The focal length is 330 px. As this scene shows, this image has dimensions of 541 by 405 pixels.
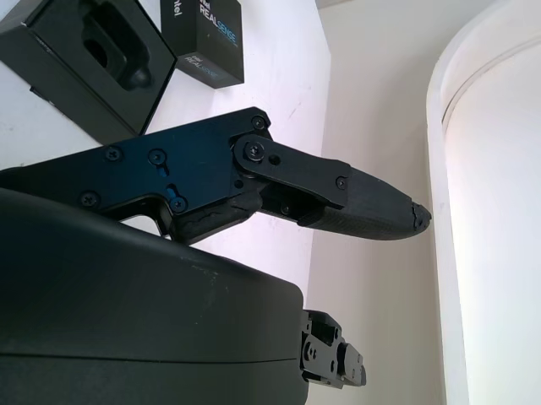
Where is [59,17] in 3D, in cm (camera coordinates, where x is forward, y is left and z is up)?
(18.0, 11.9, 10.2)

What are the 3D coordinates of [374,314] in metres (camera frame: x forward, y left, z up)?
(0.849, -0.250, -0.285)

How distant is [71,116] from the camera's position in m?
0.22

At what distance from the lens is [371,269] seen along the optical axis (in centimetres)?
89.2

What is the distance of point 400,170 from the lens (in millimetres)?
967

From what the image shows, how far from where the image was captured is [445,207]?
2.416ft

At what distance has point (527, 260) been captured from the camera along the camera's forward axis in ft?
2.52

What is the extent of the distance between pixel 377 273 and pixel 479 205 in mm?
319

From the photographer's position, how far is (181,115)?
0.34 m

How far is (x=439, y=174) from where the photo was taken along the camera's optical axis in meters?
0.77

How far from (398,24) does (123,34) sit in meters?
1.17

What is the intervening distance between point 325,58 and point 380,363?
82.1cm

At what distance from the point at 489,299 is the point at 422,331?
0.563 ft

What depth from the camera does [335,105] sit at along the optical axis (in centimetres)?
111.6

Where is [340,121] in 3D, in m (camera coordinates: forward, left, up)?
(1.087, -0.206, 0.266)

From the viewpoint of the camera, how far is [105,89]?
0.676ft

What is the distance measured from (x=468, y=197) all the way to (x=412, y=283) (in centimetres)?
27.6

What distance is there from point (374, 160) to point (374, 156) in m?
0.01

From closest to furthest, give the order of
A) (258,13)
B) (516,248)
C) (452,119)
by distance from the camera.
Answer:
1. (258,13)
2. (516,248)
3. (452,119)

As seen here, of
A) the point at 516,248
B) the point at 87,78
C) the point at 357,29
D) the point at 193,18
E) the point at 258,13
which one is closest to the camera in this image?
the point at 87,78

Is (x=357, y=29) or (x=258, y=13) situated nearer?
(x=258, y=13)

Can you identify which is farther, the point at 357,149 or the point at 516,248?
the point at 357,149

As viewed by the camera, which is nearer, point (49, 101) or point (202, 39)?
point (49, 101)
